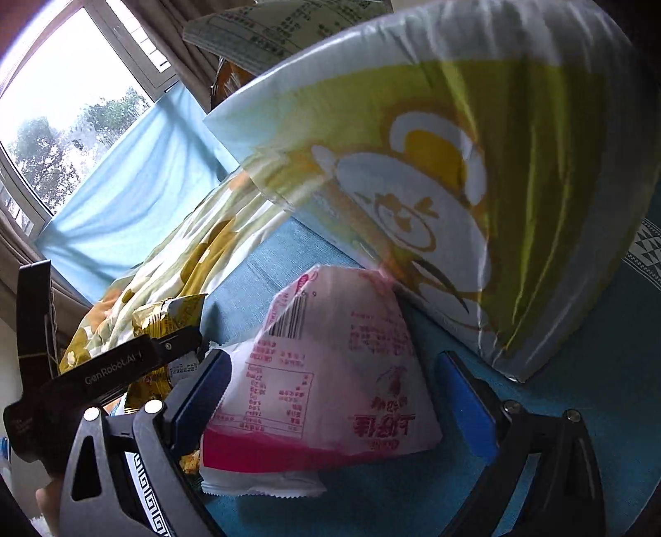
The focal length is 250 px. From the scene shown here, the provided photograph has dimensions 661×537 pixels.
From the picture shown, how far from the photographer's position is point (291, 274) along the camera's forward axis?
19.9 cm

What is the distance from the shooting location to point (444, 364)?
0.319 feet

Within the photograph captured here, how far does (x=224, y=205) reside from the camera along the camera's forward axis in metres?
0.745

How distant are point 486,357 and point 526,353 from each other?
0.030 m

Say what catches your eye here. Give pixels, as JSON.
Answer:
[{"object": "clear white packet", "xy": [260, 483]}, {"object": "pink-and-white snack bag", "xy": [331, 372]}, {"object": "window", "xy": [62, 91]}, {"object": "yellow-green snack box", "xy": [475, 174]}]

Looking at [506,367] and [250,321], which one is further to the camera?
[250,321]

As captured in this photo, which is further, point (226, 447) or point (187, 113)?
point (187, 113)

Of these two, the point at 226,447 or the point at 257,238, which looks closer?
the point at 226,447

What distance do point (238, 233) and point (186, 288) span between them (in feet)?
0.700

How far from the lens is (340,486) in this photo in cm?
9.9

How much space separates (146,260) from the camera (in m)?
0.826

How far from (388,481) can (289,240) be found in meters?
0.199

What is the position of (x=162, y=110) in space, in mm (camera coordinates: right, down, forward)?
(-878, -887, 867)

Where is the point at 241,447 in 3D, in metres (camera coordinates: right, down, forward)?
(-0.035, 0.064, 0.078)

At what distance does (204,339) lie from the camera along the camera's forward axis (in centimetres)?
20.5

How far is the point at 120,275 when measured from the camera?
41.89 inches

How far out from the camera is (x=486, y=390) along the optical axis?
7.1 cm

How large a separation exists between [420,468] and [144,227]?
1483 mm
